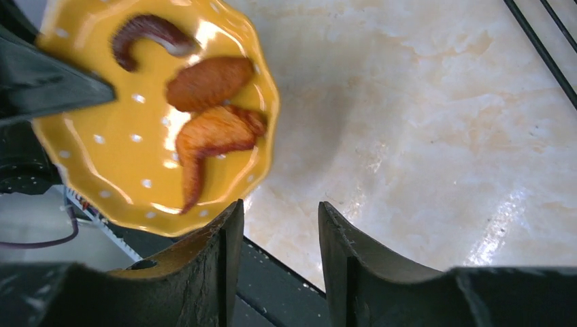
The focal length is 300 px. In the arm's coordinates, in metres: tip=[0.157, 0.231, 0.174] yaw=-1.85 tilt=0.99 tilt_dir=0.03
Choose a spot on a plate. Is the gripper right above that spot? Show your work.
Plate: pixel (109, 160)
Going straight down, the gripper lands at: (351, 194)
Error right in the picture: about -0.171 m
Error up in the picture: about 0.029 m
Picture right, in the arm's axes = (cos(yaw), sin(yaw)) = (cos(-1.85), sin(-1.85)) = (-0.276, -0.961)
Picture up, in the arm's axes = (-sin(yaw), cos(yaw)) = (0.961, -0.276)
Move = error right * picture right + error up * picture up = -0.171 * (-0.276, -0.961) + 0.029 * (0.961, -0.276) = (0.075, 0.156) m
New position = tip + move = (0.157, 0.231) + (0.075, 0.156) = (0.232, 0.387) m
Distance to move = sqrt(0.075^2 + 0.156^2) = 0.173 m
Lined up (within 0.02 m)? 0.173 >= 0.02, so no
